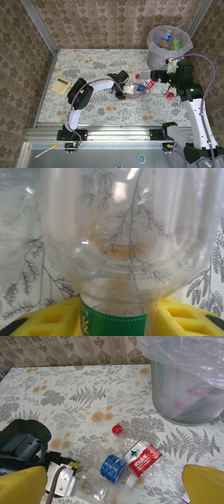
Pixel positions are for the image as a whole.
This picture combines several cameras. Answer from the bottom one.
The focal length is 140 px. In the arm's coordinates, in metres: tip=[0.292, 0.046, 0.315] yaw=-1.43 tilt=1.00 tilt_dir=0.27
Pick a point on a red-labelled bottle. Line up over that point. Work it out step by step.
Red-labelled bottle: pixel (143, 456)
Spot straight below the gripper: (139, 494)
Gap right in the image ≈ 0.022 m
Gap up in the image ≈ 0.084 m
Image right, in the arm's axes = (cos(yaw), sin(yaw)) = (cos(-1.43), sin(-1.43)) = (0.140, -0.990)
Image up, in the arm's axes = (-sin(yaw), cos(yaw)) = (0.990, 0.140)
Move = gap right * image right + gap up * image up = 0.022 * (0.140, -0.990) + 0.084 * (0.990, 0.140) = (0.086, -0.010) m
New position = tip + move = (0.292, 0.046) + (0.086, -0.010) = (0.378, 0.036) m
Distance to move = sqrt(0.086^2 + (-0.010)^2) = 0.087 m
Lined up before moving (within 0.02 m)? 0.087 >= 0.02, so no
